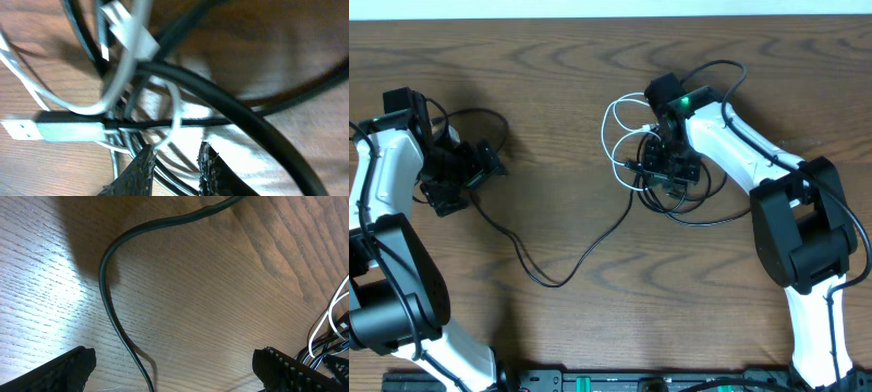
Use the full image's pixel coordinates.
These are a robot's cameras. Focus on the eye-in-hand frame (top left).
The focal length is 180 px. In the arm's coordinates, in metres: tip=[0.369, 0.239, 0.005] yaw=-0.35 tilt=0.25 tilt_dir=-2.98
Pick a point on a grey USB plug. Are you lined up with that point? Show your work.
Grey USB plug: at (60, 130)
Going straight down, the gripper lands at: (178, 141)
Offset right in the picture ≈ -0.066 m
Offset up in the picture ≈ 0.009 m
Picture right, in the arm's axes = (cos(yaw), sin(yaw)) = (cos(-0.35), sin(-0.35)) = (0.939, -0.343)
Picture up, in the arm's axes = (-sin(yaw), cos(yaw)) = (0.343, 0.939)
Move = offset right × picture right + offset up × picture up = -0.066 × (0.939, -0.343) + 0.009 × (0.343, 0.939) = (-0.059, 0.031) m
New position = tip + move = (0.369, 0.239) + (-0.059, 0.031) = (0.310, 0.270) m
Distance to move = √((-0.059)² + 0.031²) = 0.067 m
Lined up (within 0.02 m)? 0.067 ≥ 0.02, so no
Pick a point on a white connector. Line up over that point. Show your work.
White connector: at (128, 29)
Going straight down, the gripper lands at: (178, 141)
Offset right in the picture ≈ -0.021 m
Offset up in the picture ≈ 0.065 m
Picture right, in the arm's axes = (cos(yaw), sin(yaw)) = (cos(-0.35), sin(-0.35)) = (0.939, -0.343)
Picture up, in the arm's axes = (-sin(yaw), cos(yaw)) = (0.343, 0.939)
Move = offset right × picture right + offset up × picture up = -0.021 × (0.939, -0.343) + 0.065 × (0.343, 0.939) = (0.003, 0.068) m
New position = tip + move = (0.369, 0.239) + (0.003, 0.068) = (0.372, 0.307) m
Distance to move = √(0.003² + 0.068²) = 0.068 m
Already lined up (within 0.02 m)? 0.068 ≥ 0.02, so no
